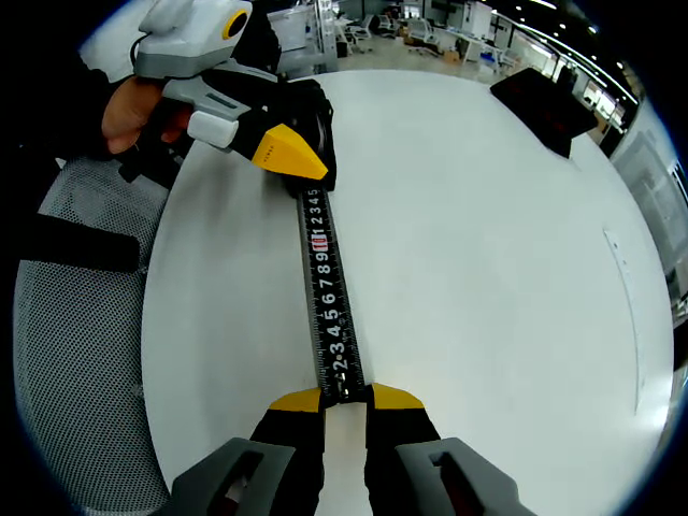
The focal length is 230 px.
Guess how far the point at (x=478, y=426) is from the lens. Tell me briefly.

0.106 m from the camera.

From where this photo was taken, how far away is the point at (x=518, y=306)? Answer in a sentence.

The depth is 0.132 m.

Does the blade near (x=325, y=291) sit beyond the 0.23 m mark from the camera?

No

distance camera the case near (x=306, y=129)
Answer in a sentence.

It's roughly 0.145 m from the lens.

Is the gap between the camera and the point at (x=343, y=354) smaller than 0.07 m?

No

What distance separates the point at (x=183, y=412) from the camera? Answer in a sentence.

It's 0.118 m away.

